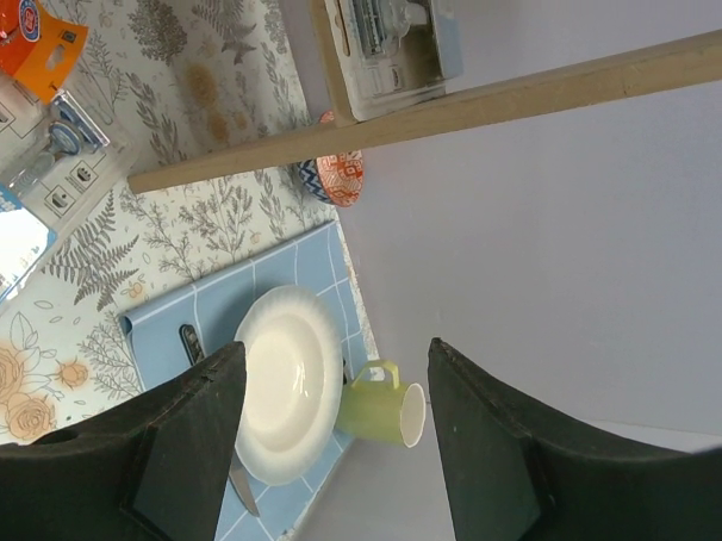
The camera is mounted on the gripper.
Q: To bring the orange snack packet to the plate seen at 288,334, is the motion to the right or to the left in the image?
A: right
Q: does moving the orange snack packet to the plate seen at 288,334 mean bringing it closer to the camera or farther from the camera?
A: farther
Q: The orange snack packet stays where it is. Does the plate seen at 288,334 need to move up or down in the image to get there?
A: up
